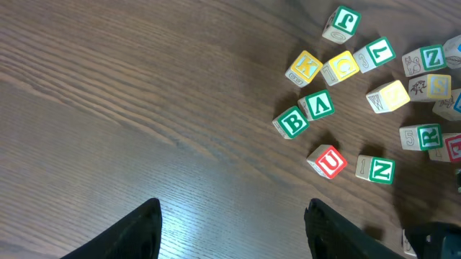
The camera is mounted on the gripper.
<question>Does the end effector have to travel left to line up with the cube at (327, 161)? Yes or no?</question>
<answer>no</answer>
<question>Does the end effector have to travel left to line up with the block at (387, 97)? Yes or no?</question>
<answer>no</answer>
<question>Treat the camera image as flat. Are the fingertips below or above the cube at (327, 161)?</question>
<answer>In the camera image, the fingertips are below the cube at (327, 161).</answer>
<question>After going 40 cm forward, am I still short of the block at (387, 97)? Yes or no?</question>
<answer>no</answer>
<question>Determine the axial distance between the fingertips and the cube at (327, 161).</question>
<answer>The cube at (327, 161) is 0.164 m ahead.</answer>
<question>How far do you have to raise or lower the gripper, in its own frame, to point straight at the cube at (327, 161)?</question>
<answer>Move the gripper 0.085 m down.</answer>
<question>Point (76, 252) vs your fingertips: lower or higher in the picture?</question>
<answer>Point (76, 252) is lower in the picture.</answer>
